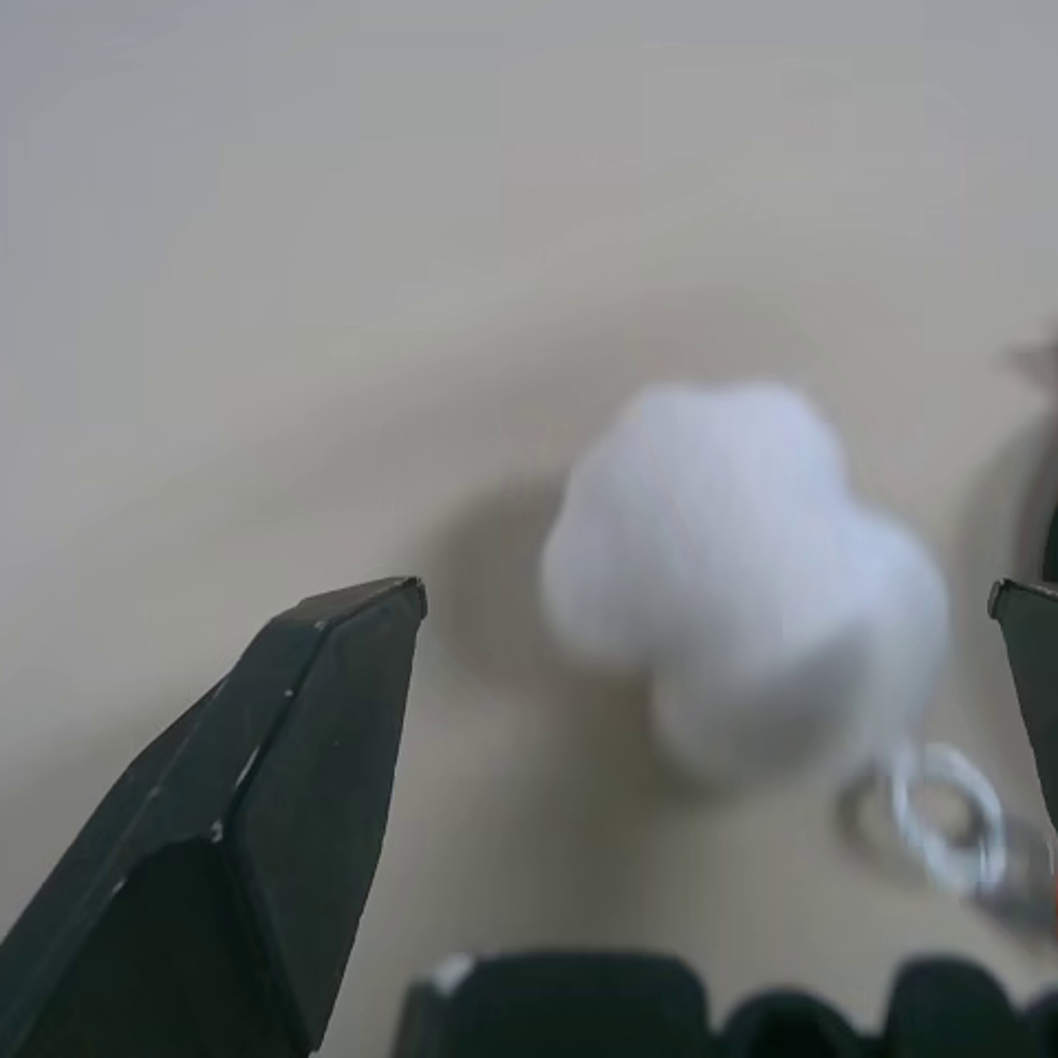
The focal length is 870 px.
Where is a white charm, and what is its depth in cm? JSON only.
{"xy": [743, 574], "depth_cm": 11.6}
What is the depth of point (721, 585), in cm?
11.6
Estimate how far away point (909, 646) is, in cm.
12.5
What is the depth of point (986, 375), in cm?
19.4
